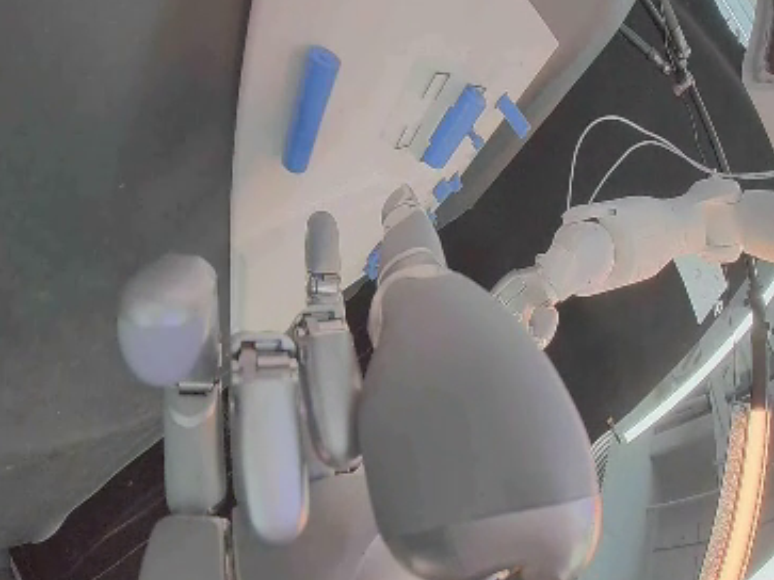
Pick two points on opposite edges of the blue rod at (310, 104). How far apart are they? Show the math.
True span ≈ 4.8 cm
Opposite edges: (294, 170), (324, 48)
Span in the image = √((324 − 294)² + (170 − 48)²) = 126 px
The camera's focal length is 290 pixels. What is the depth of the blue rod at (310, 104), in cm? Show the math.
Distance = focal length × true span ÷ span in the image = 290 × 4.8 ÷ 126 = 11.0 cm
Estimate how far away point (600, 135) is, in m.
0.588
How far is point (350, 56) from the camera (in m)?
0.117
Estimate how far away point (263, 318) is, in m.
0.290
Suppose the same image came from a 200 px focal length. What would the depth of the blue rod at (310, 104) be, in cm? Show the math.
Distance = focal length × true span ÷ span in the image = 200 × 4.8 ÷ 126 = 7.6 cm
